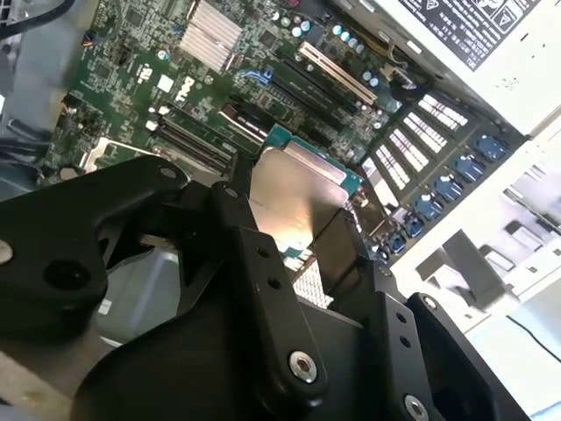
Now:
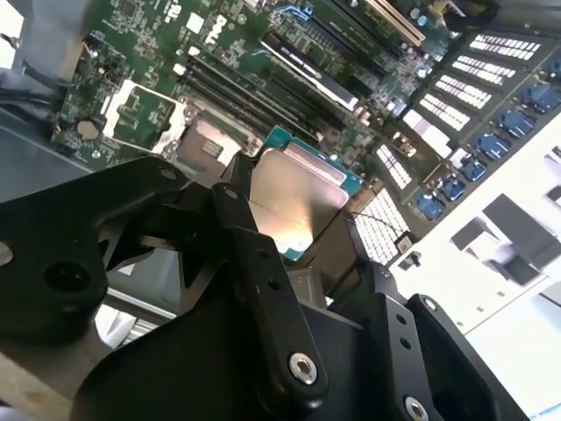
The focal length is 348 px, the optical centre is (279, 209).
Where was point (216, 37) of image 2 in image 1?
[185, 95]
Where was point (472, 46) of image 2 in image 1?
[419, 105]
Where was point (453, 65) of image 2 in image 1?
[404, 121]
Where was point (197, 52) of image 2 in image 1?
[167, 111]
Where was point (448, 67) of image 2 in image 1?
[400, 121]
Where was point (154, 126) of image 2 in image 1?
hidden
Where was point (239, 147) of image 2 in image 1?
hidden
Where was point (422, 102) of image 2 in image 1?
[377, 152]
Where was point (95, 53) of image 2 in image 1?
[75, 110]
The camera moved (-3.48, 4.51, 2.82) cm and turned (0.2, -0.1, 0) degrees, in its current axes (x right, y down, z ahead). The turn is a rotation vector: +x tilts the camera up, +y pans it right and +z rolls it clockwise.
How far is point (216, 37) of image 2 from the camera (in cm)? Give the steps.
In image 1: (185, 95)
Lens distortion: small
Corrected for the turn = (185, 95) rotated by (-0.2, 0.1, 0) degrees = (186, 96)
Parallax in y = 96 - 37 = 59 px
Pixels from centre = 96 - 209 = -113 px
Depth = (focal length * move down - pixels from centre * move ahead) / parallax = (348 * 4.51 - (-113) * 2.82) / 59 = (1569.48 - (-318.66)) / 59 = 1888.14 / 59 = 32.0 cm
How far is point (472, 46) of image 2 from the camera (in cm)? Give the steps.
In image 1: (419, 105)
Lens distortion: small
Corrected for the turn = (419, 105) rotated by (-0.2, 0.1, 0) degrees = (420, 106)
Parallax in y = 106 - 46 = 60 px
Pixels from centre = 106 - 209 = -103 px
Depth = (focal length * move down - pixels from centre * move ahead) / parallax = (348 * 4.51 - (-103) * 2.82) / 60 = (1569.48 - (-290.46)) / 60 = 1859.94 / 60 = 31.0 cm
